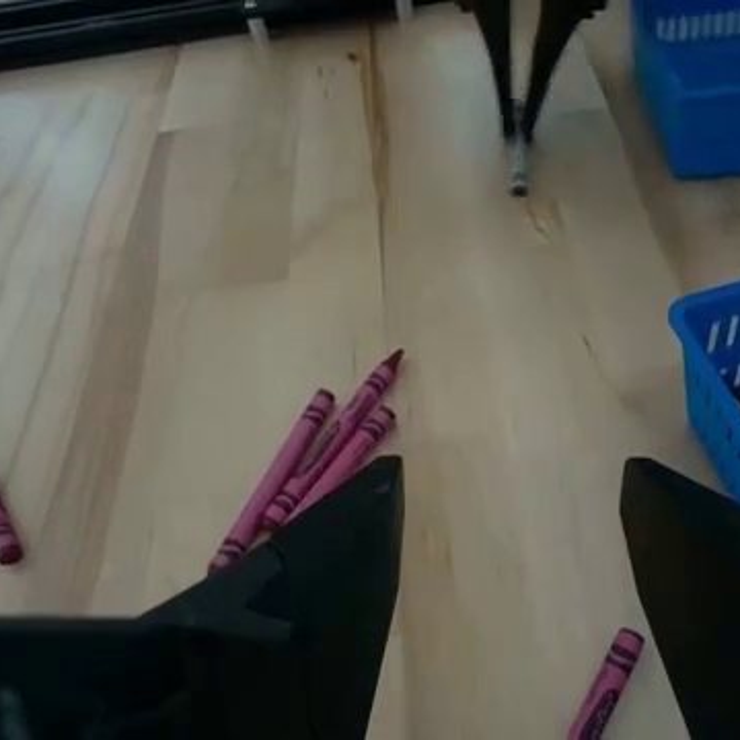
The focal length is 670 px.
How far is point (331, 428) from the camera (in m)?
0.266
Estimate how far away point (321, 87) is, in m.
0.432
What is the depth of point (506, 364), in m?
0.282
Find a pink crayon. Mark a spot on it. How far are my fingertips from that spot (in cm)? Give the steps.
Where the fingertips would meet: at (520, 492), depth ≈ 11.0 cm
Pink crayon: at (379, 381), depth ≈ 27.6 cm
Ahead = object depth - fingertip depth = 27.6 - 11.0 = 16.6 cm
Right of the fingertips ≈ -4.3 cm
Down from the fingertips ≈ -1.7 cm
Distance = √(ahead² + right² + down²) = √(16.6² + (-4.3)² + (-1.7)²) = 17.2 cm
